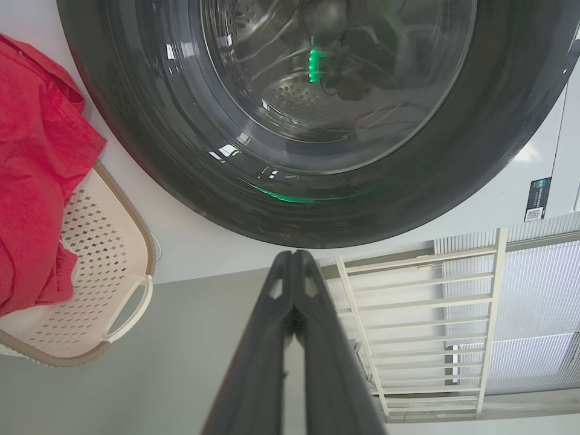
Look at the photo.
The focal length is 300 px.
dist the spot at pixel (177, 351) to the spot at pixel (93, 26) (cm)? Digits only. 62.9
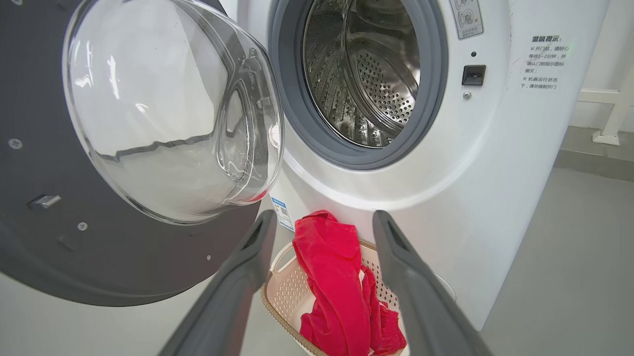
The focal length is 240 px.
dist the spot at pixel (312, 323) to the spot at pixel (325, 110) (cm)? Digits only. 44.4
